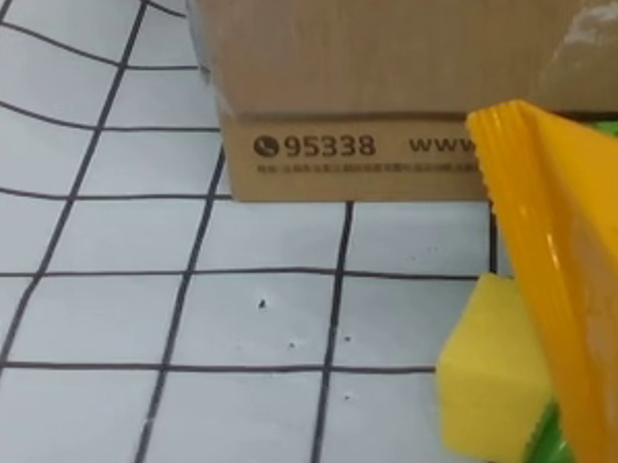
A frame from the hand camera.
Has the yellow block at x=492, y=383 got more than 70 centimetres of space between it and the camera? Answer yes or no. No.
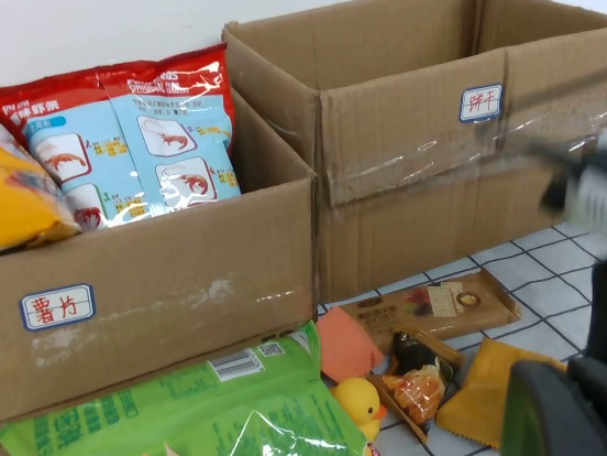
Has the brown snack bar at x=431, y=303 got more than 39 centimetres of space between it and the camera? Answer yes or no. Yes.
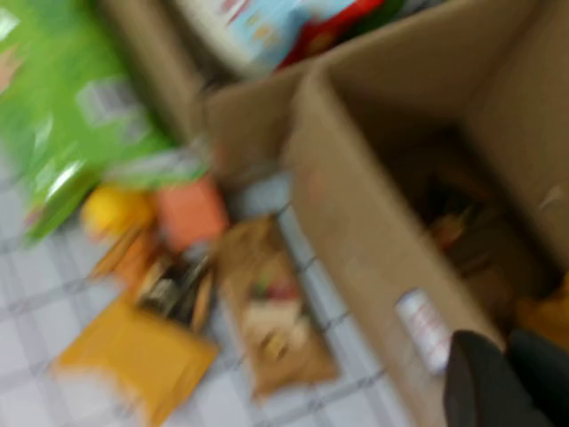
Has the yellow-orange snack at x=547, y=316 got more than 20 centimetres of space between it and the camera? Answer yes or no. Yes.
